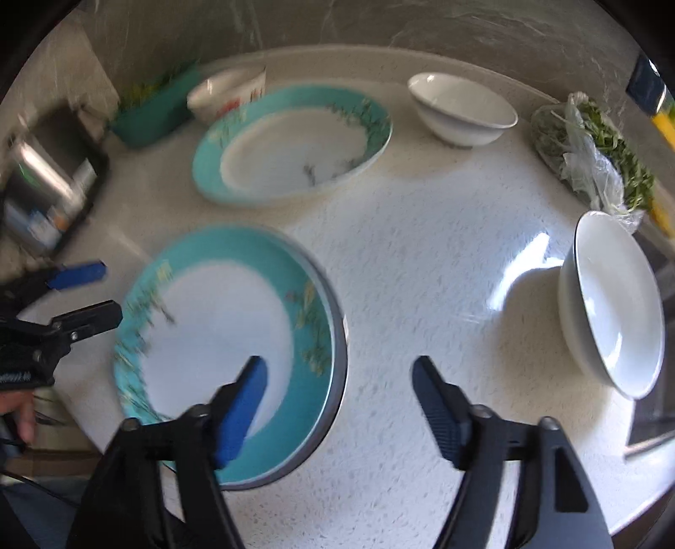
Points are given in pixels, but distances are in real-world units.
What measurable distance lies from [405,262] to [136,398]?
0.23 metres

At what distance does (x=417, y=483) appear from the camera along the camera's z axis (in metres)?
0.12

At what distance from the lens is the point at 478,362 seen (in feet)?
0.46

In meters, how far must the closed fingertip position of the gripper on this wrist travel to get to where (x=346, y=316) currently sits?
0.04

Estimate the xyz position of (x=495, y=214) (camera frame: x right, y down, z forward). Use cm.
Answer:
(13.0, -6.3, 17.9)

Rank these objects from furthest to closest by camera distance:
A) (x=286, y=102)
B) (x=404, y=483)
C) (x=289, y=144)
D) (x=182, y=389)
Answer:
(x=286, y=102) → (x=289, y=144) → (x=182, y=389) → (x=404, y=483)

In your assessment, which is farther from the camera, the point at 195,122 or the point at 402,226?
the point at 195,122

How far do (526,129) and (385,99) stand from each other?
0.20 m

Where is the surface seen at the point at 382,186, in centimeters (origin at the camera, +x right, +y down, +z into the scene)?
(3.5, -8.4, 19.5)

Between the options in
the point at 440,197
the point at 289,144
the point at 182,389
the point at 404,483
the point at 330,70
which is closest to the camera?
the point at 404,483

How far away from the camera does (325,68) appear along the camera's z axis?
30.6cm

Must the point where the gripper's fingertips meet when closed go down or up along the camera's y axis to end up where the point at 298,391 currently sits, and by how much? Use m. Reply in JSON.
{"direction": "down", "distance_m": 0.023}

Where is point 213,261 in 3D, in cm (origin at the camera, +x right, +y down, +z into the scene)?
(-9.6, -2.3, 18.2)

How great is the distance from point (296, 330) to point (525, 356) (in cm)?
15.5

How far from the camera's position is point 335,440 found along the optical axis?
0.13 m

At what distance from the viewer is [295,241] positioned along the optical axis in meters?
0.18

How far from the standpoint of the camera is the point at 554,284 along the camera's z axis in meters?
0.15

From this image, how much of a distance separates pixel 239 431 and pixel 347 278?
117 millimetres

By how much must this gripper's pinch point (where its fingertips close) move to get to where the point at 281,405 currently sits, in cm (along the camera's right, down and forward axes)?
(-3.5, 3.2, 1.3)

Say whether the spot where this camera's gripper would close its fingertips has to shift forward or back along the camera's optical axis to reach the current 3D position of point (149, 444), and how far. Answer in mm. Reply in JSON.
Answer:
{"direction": "back", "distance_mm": 78}

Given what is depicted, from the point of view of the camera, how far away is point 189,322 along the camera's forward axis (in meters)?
0.17

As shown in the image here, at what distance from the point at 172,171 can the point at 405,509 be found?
402mm

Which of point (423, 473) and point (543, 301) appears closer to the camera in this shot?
point (423, 473)

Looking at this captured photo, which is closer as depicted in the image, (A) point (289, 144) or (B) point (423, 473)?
(B) point (423, 473)

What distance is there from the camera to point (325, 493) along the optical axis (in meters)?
0.12

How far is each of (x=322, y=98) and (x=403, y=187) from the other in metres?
0.19

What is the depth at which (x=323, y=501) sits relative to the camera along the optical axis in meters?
0.12
